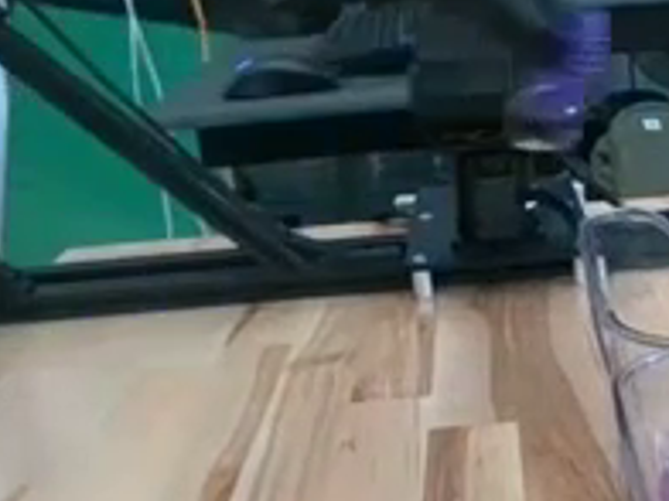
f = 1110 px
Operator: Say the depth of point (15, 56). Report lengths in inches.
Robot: 29.3 inches.
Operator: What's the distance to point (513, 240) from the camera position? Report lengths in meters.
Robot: 0.749 meters.
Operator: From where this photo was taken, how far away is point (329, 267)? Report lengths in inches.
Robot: 30.3 inches.
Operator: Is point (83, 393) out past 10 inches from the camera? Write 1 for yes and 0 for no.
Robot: 1
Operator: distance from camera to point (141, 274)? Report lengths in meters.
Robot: 0.814 meters.
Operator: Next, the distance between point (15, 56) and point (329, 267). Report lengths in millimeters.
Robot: 235 millimeters.
